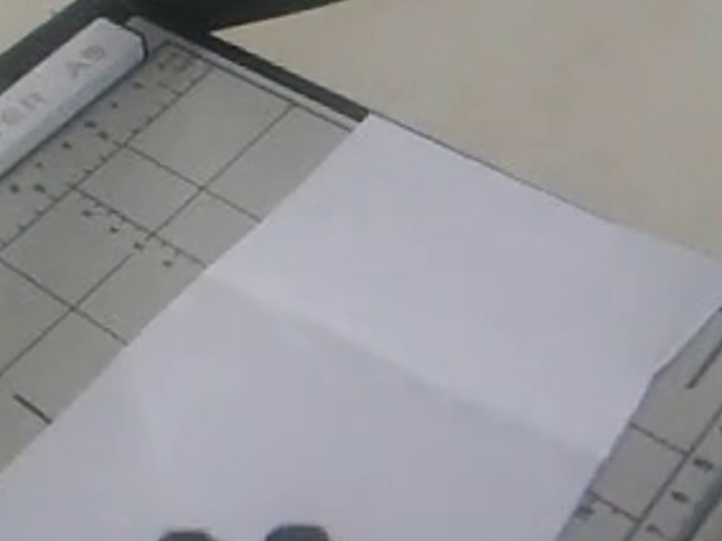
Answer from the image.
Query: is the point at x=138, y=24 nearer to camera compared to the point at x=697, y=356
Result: No.
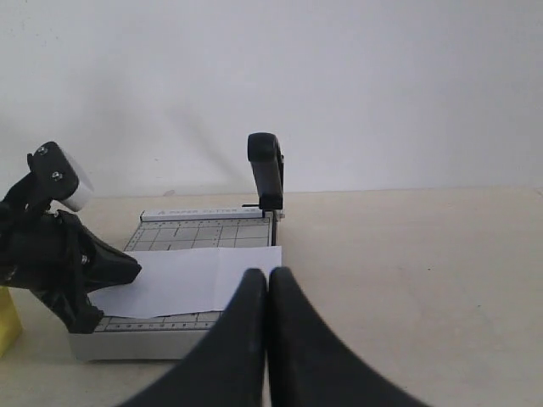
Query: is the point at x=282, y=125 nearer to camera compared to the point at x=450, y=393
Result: No.
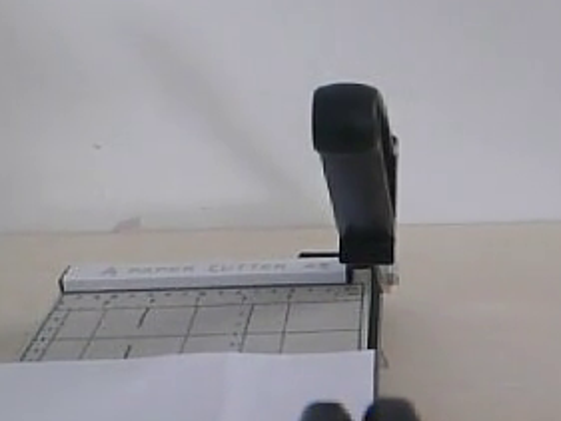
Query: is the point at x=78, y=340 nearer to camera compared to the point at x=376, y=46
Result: Yes.
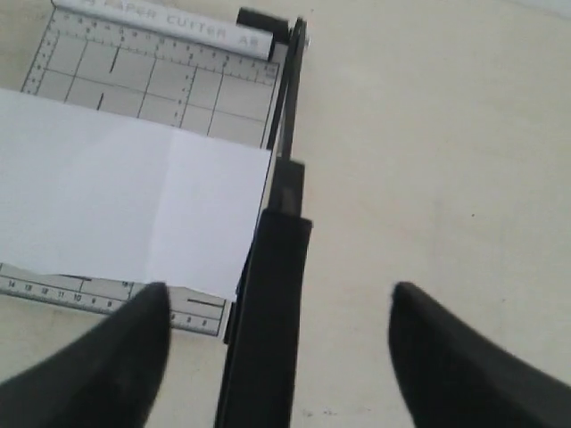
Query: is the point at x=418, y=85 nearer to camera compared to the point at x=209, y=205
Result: No.
